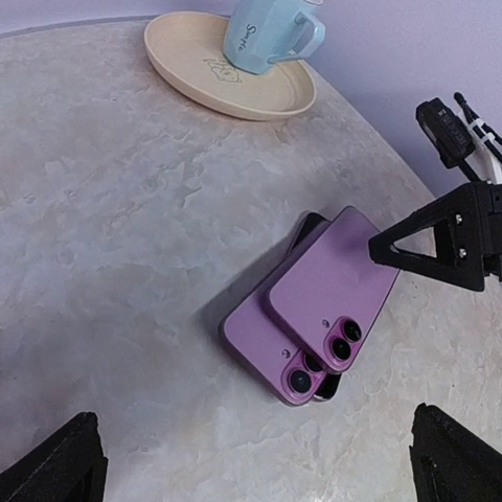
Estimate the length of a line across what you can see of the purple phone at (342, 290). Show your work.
Actual size ≈ 6.9 cm
Edge pixels: (302, 253), (373, 319)
Size in the image = √((373 - 302)² + (319 - 253)²) = 97 px
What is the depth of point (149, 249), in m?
0.23
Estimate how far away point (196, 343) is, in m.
0.21
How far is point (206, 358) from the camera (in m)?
0.21
